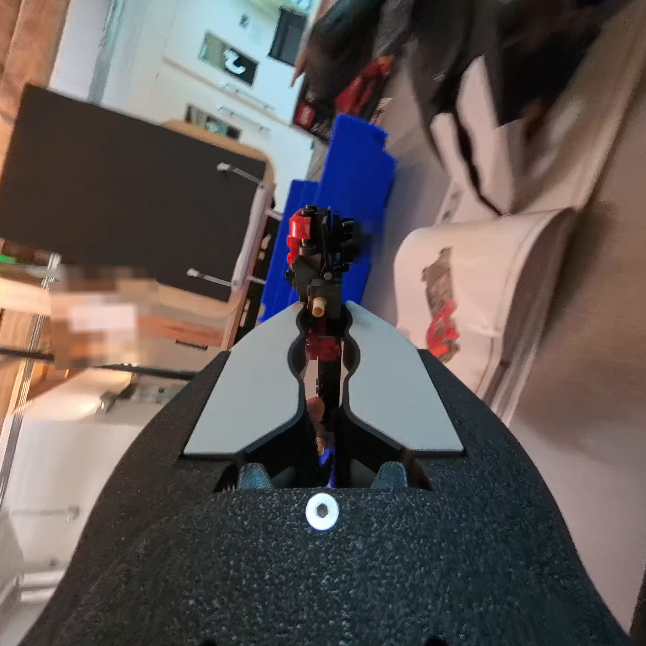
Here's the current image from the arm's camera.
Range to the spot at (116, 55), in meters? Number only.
3.580

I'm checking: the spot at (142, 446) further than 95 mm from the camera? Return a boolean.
false

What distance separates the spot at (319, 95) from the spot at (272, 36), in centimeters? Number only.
588.8

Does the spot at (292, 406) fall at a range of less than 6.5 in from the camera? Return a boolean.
true

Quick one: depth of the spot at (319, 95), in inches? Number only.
7.5

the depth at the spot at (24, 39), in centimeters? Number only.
287.5

